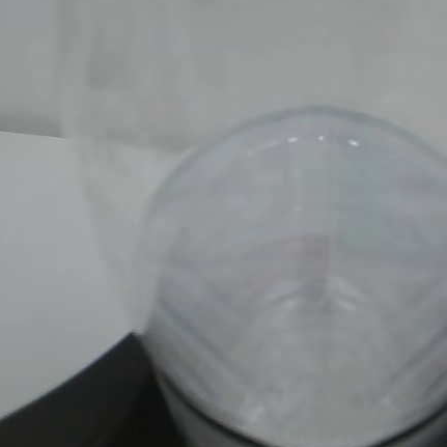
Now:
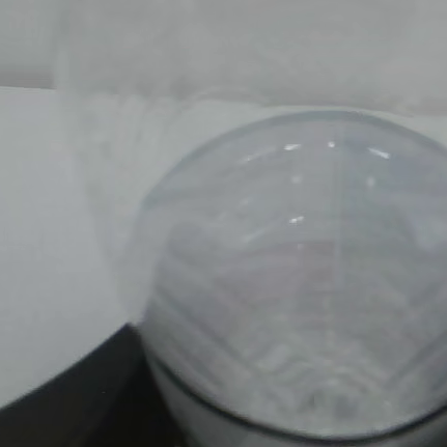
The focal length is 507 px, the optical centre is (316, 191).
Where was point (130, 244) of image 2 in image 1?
[136, 296]
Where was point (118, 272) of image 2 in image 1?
[126, 323]
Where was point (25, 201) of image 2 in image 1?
[43, 252]
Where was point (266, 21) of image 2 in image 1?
[258, 91]
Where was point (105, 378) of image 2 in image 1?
on the gripper
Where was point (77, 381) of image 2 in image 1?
on the gripper
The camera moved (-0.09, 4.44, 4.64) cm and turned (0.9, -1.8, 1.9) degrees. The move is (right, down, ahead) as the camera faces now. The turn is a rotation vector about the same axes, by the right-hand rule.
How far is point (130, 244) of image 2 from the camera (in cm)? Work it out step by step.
Same point in image 1: (136, 296)
Lens distortion: small
With the camera's turn undone = (136, 296) rotated by (-0.9, 1.8, -1.9) degrees = (157, 309)
Parallax in y = 309 - 244 = 65 px
Pixels from centre = 309 - 191 = 118 px
Depth = (focal length · move down - pixels from centre · move ahead) / parallax = (507 · 4.44 - 118 · 4.64) / 65 = (2251.08 - 547.52) / 65 = 1703.56 / 65 = 26.2 cm
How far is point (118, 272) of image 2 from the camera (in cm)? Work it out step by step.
Same point in image 1: (126, 323)
Lens distortion: small
With the camera's turn undone = (126, 323) rotated by (-0.9, 1.8, -1.9) degrees = (148, 336)
Parallax in y = 336 - 272 = 64 px
Pixels from centre = 336 - 191 = 145 px
Depth = (focal length · move down - pixels from centre · move ahead) / parallax = (507 · 4.44 - 145 · 4.64) / 64 = (2251.08 - 672.8) / 64 = 1578.28 / 64 = 24.7 cm
